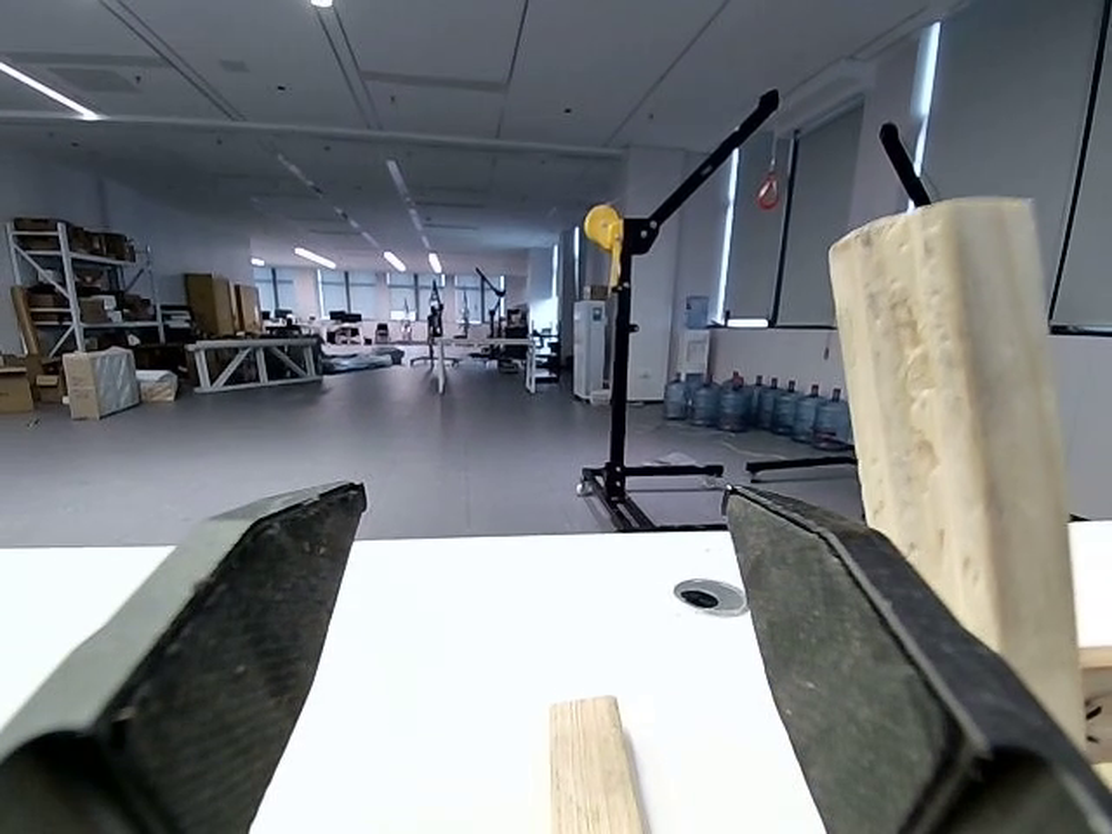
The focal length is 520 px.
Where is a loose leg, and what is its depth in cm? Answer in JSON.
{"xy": [595, 767], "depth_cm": 23.1}
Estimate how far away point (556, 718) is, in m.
0.259
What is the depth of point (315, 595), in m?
0.079
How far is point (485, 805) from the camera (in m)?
0.240
